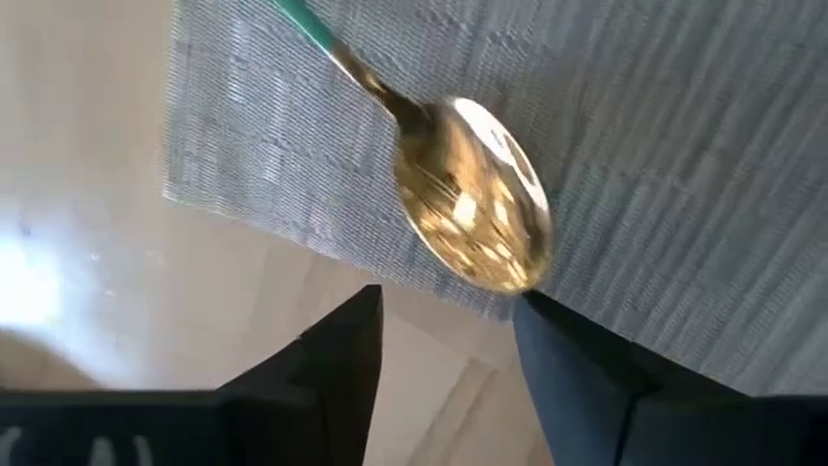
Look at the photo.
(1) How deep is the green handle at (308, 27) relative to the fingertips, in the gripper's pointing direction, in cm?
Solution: 3.1
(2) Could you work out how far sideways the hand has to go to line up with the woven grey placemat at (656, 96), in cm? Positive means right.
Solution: 4.5
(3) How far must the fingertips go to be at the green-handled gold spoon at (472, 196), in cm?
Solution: 3.0
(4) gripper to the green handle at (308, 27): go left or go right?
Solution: left
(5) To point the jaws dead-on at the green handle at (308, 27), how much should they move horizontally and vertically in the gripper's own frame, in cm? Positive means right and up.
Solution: [-4.0, 7.0]
